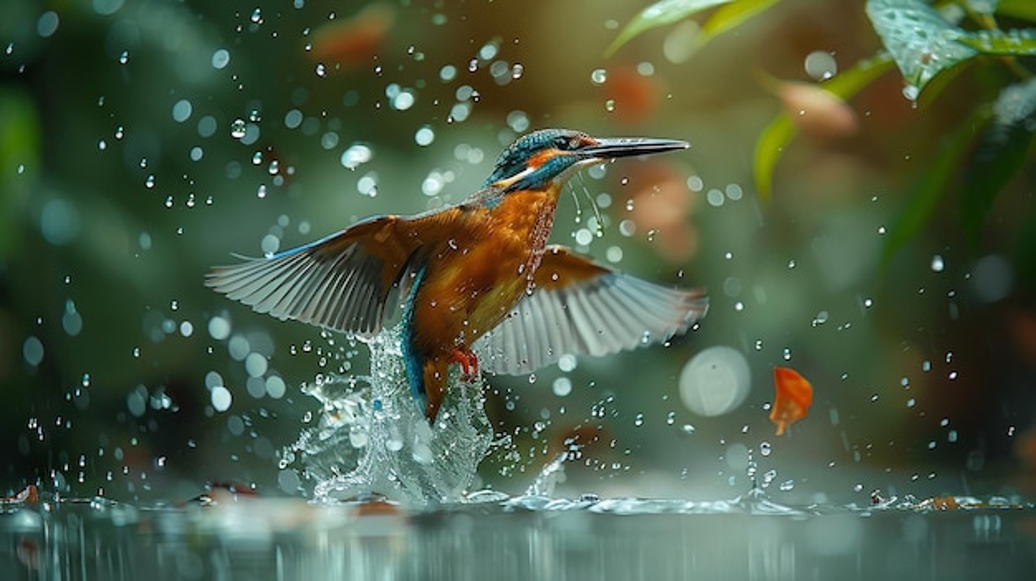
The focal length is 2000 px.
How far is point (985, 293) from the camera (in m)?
0.99
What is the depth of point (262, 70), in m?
0.92
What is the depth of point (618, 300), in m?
0.74
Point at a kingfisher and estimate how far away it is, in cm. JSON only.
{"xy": [474, 273], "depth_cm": 66.7}
